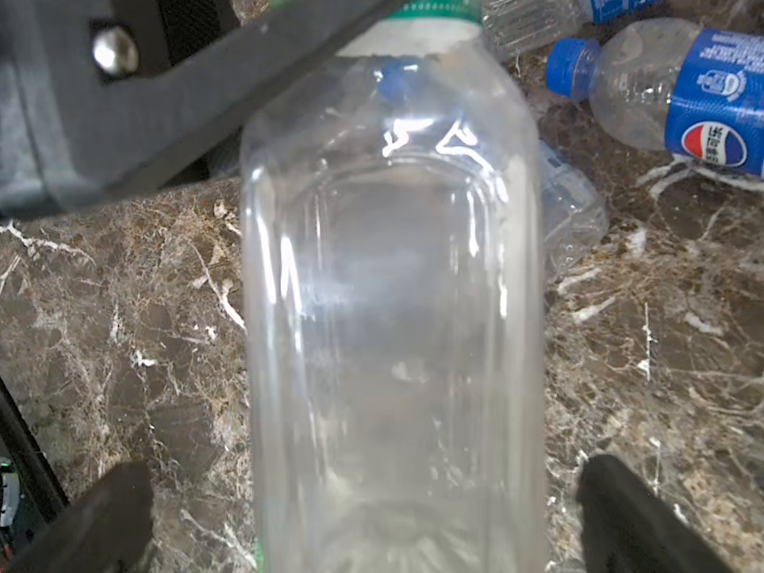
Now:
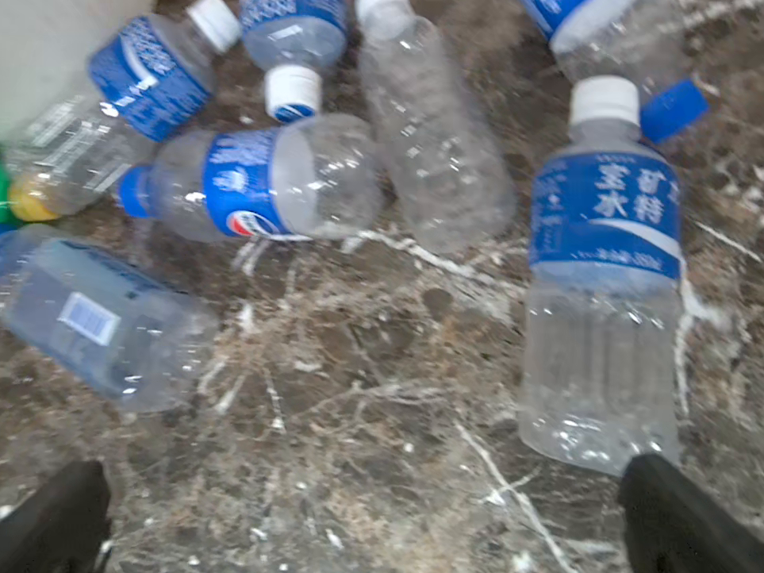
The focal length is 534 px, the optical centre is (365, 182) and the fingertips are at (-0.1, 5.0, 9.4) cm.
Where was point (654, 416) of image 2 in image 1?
out of view
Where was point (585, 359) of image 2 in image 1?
out of view
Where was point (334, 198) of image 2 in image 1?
out of view
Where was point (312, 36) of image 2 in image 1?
out of view
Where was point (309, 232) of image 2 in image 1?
out of view
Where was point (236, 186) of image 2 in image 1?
[727, 91]
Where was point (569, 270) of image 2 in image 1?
out of view
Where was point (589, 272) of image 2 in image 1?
out of view
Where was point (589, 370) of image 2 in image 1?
out of view
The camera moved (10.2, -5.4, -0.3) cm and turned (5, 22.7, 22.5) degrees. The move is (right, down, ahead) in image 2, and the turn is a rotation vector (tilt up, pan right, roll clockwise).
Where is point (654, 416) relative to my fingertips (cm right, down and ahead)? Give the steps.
Match in image 1: out of view, so can't triangulate
Estimated depth: about 20.8 cm
Right of the camera: about 11.3 cm
Down from the camera: about 8.5 cm
Offset = (right, down, depth) - fingertips = (11.3, 8.5, 20.8) - (-0.1, 5.0, 9.4) = (11.4, 3.5, 11.4) cm
Between the fingers? no
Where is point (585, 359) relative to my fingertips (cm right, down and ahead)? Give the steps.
Match in image 1: out of view, so can't triangulate
Estimated depth: about 21.3 cm
Right of the camera: about 8.8 cm
Down from the camera: about 6.6 cm
Offset = (right, down, depth) - fingertips = (8.8, 6.6, 21.3) - (-0.1, 5.0, 9.4) = (8.9, 1.6, 11.9) cm
Between the fingers? no
